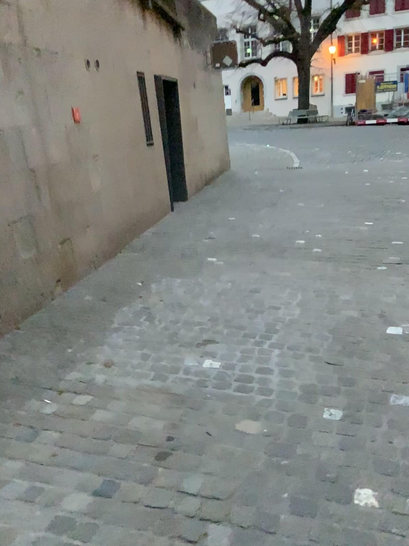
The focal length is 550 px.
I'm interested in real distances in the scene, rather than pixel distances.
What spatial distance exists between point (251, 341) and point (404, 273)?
179 cm

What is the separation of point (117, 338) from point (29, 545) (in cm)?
171

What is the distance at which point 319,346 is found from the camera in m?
3.20

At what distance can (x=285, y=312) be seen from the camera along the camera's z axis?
3737mm

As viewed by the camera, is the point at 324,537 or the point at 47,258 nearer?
the point at 324,537

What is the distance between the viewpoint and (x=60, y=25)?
4.67 meters

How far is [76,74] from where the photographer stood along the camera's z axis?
4.93 m

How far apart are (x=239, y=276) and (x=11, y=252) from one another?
1.81 meters

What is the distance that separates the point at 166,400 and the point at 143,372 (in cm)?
34

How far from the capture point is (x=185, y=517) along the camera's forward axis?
1.86 m

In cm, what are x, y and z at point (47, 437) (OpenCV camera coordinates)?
(-68, 71, 235)

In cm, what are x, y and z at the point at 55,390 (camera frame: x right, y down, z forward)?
(-76, 59, 276)

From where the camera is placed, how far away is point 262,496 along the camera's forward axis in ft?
6.42

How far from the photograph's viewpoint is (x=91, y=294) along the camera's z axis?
13.9ft

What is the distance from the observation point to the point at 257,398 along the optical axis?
2.63m

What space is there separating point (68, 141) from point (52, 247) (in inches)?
39.0

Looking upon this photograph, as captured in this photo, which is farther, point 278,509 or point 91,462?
point 91,462

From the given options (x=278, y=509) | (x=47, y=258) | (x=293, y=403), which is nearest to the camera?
(x=278, y=509)

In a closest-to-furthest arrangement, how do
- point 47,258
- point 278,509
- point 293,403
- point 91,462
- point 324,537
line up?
1. point 324,537
2. point 278,509
3. point 91,462
4. point 293,403
5. point 47,258

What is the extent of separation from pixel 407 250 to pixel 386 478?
333cm

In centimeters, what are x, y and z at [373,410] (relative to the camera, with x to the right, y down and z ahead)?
(77, 63, 249)

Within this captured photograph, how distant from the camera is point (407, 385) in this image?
8.91ft
